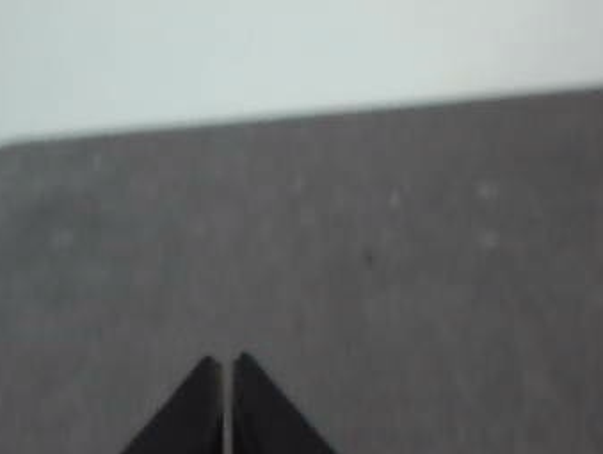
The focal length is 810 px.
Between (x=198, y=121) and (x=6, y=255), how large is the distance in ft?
0.812

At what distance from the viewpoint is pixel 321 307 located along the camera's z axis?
467 millimetres

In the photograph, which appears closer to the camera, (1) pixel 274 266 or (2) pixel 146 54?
(1) pixel 274 266

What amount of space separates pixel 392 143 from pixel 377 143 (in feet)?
0.038

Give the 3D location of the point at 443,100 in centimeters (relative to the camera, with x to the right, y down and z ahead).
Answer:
(13.0, -11.7, 75.4)

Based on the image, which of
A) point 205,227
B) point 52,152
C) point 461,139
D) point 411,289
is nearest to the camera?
point 411,289

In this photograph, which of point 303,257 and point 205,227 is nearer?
point 303,257

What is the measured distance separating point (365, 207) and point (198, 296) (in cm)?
15.0

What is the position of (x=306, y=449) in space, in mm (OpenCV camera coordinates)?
(0, 25, 94)

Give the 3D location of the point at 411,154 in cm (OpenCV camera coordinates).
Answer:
(8.8, -5.9, 65.3)

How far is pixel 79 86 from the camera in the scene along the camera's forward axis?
2.326ft

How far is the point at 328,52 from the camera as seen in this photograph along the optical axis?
2.350 feet

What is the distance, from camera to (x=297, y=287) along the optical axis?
0.486 m

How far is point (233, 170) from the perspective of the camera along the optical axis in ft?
2.133

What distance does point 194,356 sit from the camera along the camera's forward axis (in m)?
0.431

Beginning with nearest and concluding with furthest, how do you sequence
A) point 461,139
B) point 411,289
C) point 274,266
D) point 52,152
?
point 411,289 → point 274,266 → point 461,139 → point 52,152

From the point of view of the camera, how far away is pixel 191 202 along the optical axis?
60.3cm

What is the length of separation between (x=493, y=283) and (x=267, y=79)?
1.072 feet

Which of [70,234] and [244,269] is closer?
[244,269]

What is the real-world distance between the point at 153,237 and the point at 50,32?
9.77 inches

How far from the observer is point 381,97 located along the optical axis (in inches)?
29.09

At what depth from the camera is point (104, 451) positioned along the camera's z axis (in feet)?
1.220

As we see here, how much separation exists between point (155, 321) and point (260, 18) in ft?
1.102
